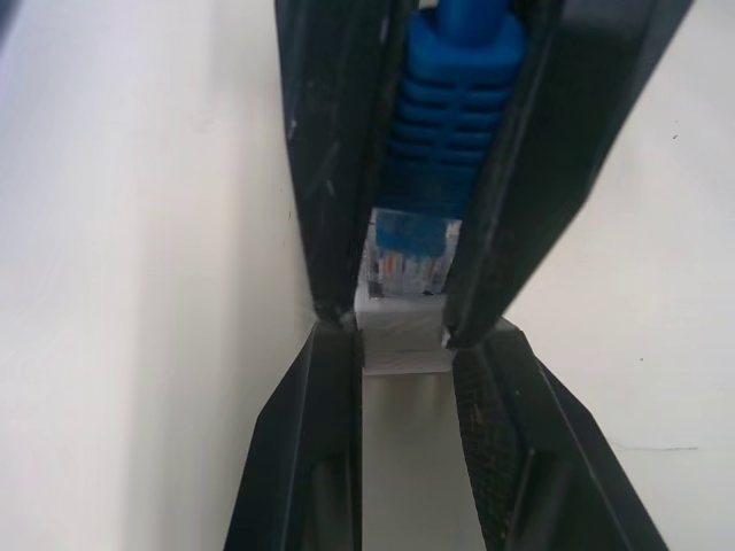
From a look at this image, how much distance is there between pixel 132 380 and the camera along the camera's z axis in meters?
0.103

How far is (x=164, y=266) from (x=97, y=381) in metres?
0.031

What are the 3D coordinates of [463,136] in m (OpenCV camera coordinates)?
(0.011, -0.016, 0.052)

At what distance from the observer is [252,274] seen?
0.111 m

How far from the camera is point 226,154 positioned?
125 mm

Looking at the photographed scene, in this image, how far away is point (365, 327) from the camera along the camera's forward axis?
0.084 m

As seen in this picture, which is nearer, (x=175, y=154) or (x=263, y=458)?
(x=263, y=458)

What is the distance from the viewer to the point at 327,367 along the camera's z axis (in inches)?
2.79

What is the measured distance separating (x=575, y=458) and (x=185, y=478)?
0.077 metres

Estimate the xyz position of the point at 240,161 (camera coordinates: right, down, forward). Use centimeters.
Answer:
(-3.5, -3.2, 12.4)

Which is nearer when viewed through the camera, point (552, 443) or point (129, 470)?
point (552, 443)

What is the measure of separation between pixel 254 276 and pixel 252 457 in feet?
0.190

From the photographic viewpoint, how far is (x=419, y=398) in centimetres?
9.4

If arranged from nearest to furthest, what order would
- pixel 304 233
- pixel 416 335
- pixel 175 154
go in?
pixel 304 233 → pixel 416 335 → pixel 175 154

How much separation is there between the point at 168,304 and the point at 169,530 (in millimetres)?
49

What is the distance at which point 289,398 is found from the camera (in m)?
0.066

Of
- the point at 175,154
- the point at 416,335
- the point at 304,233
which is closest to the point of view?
the point at 304,233

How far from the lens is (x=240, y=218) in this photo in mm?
117

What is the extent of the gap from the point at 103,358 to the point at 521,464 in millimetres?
94

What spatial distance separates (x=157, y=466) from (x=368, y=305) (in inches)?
2.32

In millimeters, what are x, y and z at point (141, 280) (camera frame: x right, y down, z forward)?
(-56, 1, 112)

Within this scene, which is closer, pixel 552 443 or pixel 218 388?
pixel 552 443

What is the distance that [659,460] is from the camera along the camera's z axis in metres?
0.092
